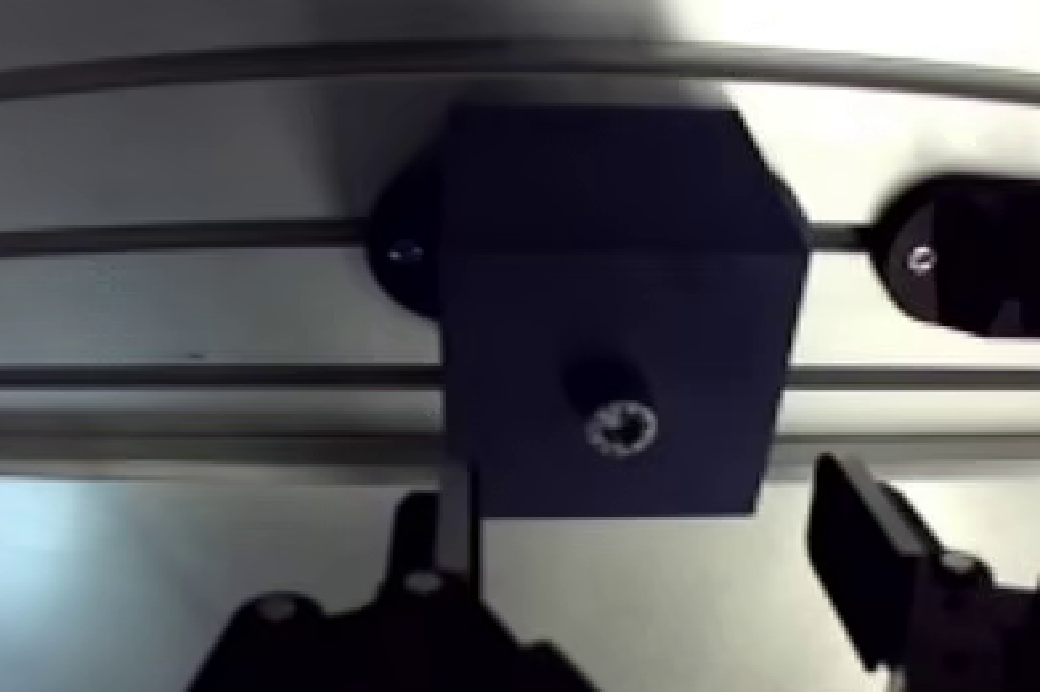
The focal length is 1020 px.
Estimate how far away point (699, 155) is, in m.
0.227
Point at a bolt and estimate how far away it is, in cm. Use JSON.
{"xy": [624, 422], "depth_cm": 21.5}
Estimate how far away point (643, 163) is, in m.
0.223
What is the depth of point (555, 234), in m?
0.201
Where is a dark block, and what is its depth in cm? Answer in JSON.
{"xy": [624, 226], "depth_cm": 20.3}
